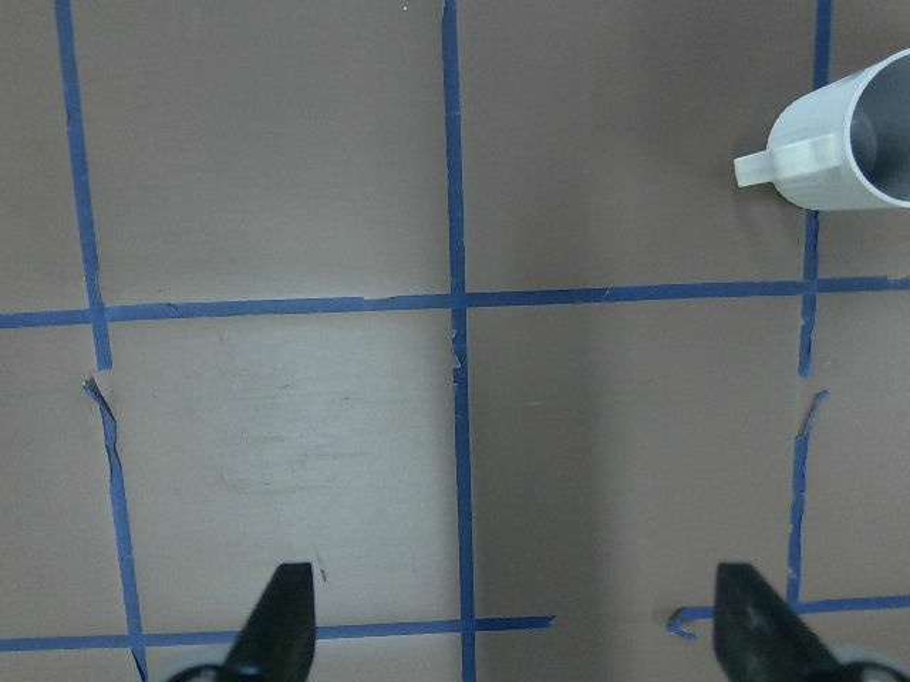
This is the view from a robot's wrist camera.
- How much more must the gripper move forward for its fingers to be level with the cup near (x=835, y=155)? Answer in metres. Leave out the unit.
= 0.201
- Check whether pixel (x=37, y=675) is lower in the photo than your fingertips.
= yes
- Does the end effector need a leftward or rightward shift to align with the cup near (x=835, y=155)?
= right
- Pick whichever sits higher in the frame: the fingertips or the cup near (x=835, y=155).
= the cup near (x=835, y=155)
